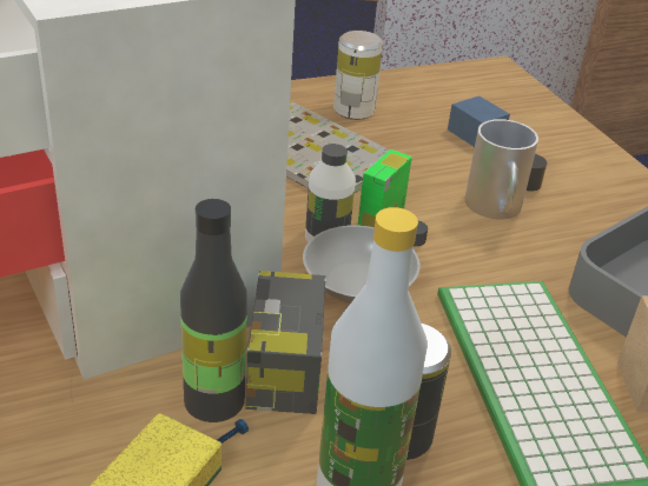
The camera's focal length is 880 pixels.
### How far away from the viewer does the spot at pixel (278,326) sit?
84.9 centimetres

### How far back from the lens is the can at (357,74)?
130.7 centimetres

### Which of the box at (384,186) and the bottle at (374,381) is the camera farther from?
the box

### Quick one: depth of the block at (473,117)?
129.6 centimetres

